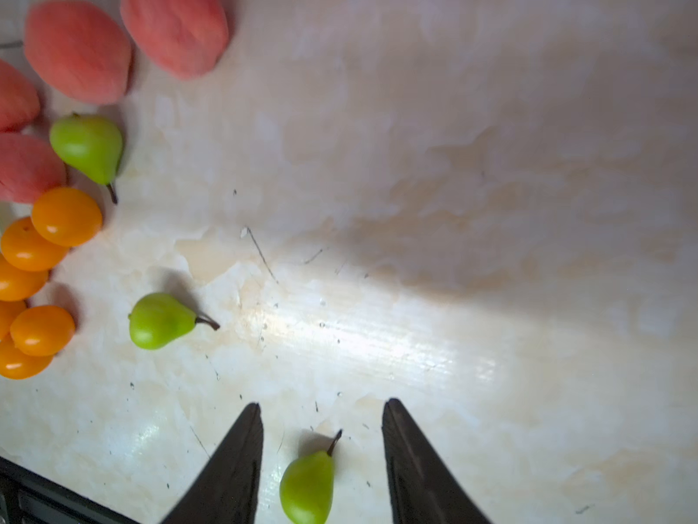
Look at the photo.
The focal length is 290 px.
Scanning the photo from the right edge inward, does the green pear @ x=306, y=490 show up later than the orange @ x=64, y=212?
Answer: no
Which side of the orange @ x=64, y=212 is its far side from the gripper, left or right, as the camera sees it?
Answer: left
